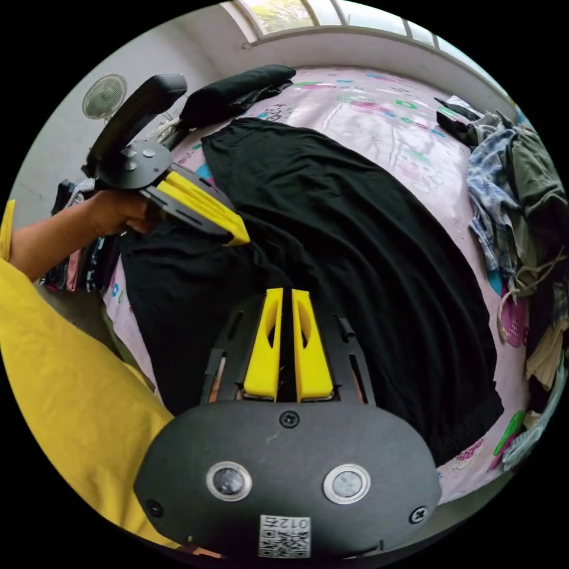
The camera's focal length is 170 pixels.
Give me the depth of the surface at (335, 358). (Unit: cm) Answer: 6.8 cm
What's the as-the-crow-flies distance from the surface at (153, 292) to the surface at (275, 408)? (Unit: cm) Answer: 30.5 cm
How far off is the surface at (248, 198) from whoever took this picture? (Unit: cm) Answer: 22.2 cm
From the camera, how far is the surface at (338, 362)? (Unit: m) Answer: 0.067 m
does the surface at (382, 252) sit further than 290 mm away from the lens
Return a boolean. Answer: false
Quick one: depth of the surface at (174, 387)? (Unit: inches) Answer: 7.1 in
